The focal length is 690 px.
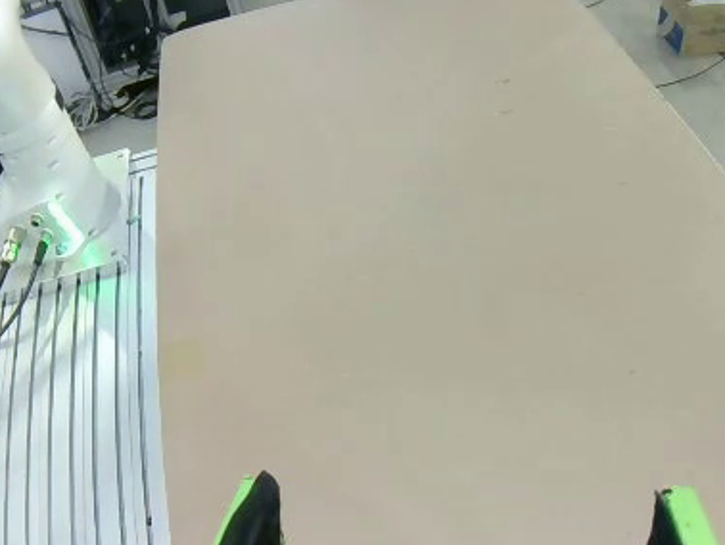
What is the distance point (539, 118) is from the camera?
0.745 m

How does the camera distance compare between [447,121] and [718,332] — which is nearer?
[718,332]

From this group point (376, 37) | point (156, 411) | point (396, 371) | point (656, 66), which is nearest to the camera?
point (396, 371)

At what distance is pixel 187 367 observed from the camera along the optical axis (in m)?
0.601

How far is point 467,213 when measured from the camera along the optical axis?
2.192 feet

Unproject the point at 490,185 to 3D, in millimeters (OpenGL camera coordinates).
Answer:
(130, 89, -689)

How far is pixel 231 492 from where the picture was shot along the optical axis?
518 millimetres

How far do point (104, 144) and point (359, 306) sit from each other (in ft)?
6.806

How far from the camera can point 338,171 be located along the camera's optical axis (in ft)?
2.411

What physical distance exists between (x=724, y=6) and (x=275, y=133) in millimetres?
2015

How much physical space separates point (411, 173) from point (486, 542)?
1.289 ft

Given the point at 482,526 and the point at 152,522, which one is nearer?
the point at 482,526

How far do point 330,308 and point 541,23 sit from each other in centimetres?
52.5

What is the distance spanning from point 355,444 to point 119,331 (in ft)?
1.406

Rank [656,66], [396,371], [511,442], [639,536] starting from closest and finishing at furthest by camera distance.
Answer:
[639,536]
[511,442]
[396,371]
[656,66]

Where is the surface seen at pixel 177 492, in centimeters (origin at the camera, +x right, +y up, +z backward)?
(-15.2, -17.7, -52.5)

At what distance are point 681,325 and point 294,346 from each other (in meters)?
0.340

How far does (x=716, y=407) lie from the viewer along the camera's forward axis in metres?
0.496

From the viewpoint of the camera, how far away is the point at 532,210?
2.165ft

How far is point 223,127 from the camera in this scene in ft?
2.689

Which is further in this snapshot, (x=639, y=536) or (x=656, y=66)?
(x=656, y=66)

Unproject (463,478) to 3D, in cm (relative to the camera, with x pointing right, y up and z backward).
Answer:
(7.4, -15.5, -49.7)

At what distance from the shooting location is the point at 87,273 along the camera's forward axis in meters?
0.896
